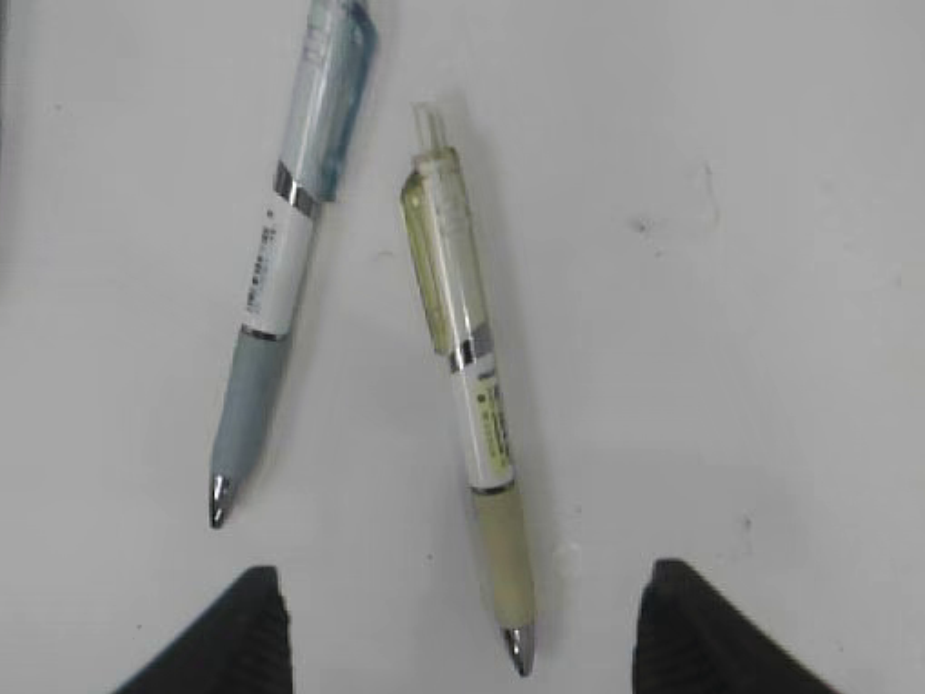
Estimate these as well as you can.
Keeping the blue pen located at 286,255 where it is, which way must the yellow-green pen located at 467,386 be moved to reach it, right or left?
Left.

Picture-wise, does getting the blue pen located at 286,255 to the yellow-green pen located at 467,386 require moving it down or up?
Down.

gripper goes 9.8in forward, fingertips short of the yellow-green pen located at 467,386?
No.

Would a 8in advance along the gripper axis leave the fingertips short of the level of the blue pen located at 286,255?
No.

